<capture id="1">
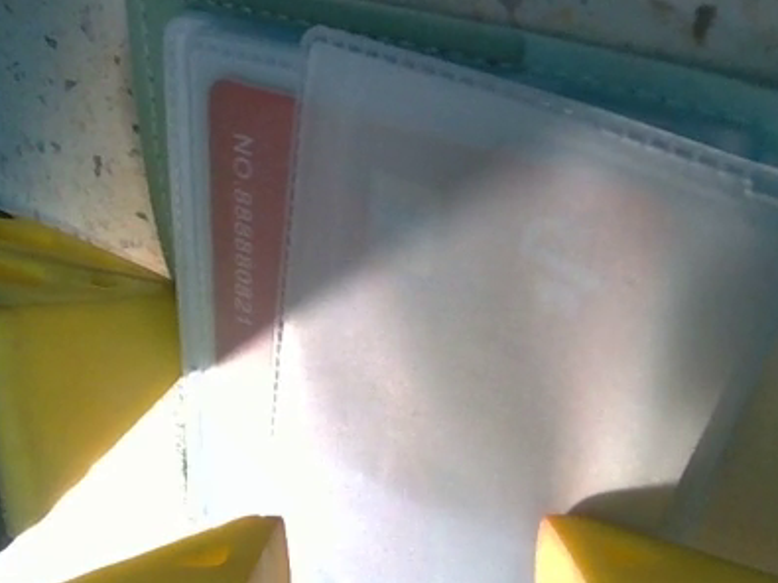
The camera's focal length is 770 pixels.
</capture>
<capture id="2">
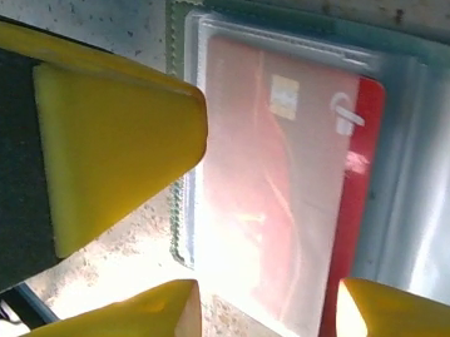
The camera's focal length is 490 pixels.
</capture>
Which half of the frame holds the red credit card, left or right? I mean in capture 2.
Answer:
right
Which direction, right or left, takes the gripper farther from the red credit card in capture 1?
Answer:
right
